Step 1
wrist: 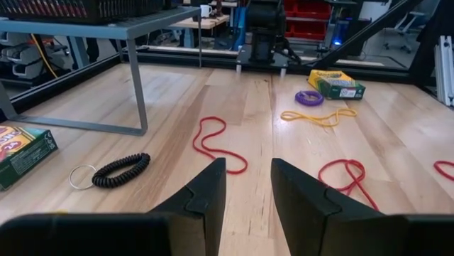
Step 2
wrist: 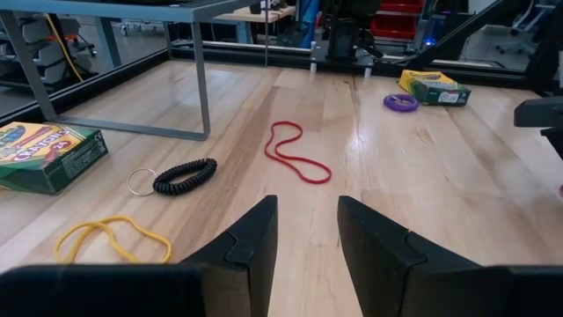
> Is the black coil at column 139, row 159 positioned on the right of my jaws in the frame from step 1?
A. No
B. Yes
A
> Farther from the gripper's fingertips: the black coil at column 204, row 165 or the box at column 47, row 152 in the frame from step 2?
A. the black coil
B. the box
B
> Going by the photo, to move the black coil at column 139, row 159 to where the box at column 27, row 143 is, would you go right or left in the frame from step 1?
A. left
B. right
A
